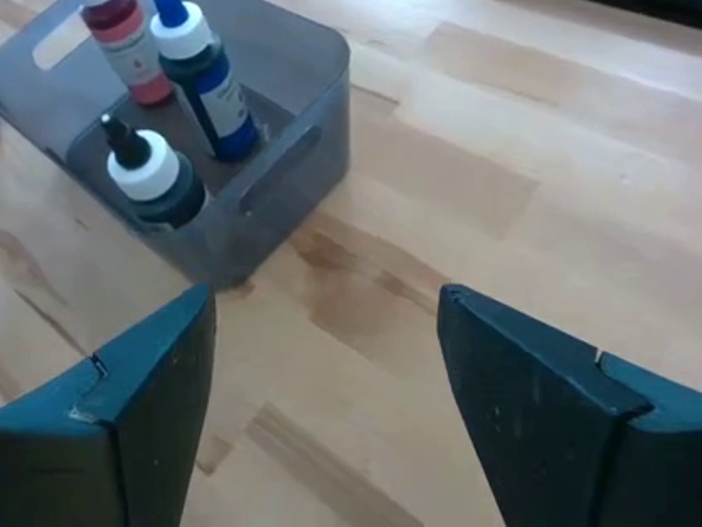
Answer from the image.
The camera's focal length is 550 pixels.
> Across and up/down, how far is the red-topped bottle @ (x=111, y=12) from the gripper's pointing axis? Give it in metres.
0.115m to the left, then 0.058m up
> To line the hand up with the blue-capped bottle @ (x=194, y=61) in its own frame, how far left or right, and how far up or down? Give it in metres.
0.058m to the left, then 0.034m up
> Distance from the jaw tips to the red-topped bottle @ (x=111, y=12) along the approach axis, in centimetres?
24.7cm
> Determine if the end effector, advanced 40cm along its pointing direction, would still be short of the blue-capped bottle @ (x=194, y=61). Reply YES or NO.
NO
